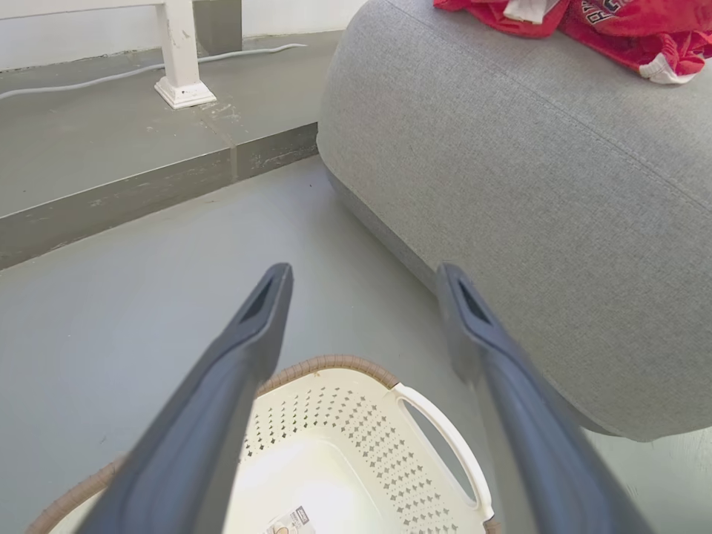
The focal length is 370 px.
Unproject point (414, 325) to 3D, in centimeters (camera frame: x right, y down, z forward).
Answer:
(8.1, 8.1, 51.3)

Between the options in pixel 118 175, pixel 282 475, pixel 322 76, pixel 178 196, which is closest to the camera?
pixel 282 475

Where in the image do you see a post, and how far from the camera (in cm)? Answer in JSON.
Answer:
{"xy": [182, 67], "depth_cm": 53.6}

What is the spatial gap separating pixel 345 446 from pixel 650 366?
293 millimetres

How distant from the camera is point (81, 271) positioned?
43.8 centimetres

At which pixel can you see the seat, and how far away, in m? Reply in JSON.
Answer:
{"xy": [582, 222], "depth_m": 0.292}

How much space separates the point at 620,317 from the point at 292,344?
33.9 centimetres

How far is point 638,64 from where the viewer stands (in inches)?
11.61

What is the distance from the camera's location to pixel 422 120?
1.169 feet

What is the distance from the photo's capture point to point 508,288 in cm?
36.4

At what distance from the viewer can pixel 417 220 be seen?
414mm

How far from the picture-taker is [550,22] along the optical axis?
0.302 metres

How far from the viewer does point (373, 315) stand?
0.506 meters

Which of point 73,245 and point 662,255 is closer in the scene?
point 662,255

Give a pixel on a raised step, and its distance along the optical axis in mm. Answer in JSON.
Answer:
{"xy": [99, 208], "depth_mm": 453}

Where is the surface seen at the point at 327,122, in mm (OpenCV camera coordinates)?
(-37, -188, 462)

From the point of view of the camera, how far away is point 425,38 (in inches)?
13.42

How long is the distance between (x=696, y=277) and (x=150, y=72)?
77.6 centimetres

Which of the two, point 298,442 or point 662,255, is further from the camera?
point 298,442

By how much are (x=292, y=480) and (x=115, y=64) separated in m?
0.704
